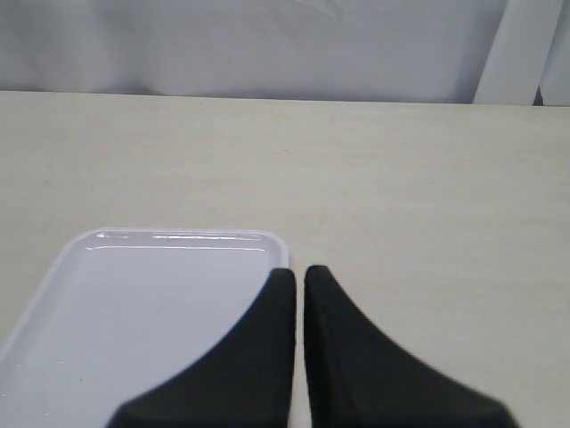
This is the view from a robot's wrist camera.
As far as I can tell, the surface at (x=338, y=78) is 69.1 cm from the camera.
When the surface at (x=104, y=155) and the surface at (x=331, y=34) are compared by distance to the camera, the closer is the surface at (x=104, y=155).
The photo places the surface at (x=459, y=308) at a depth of 35.9 cm.
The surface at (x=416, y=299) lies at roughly 36.7 cm from the camera.
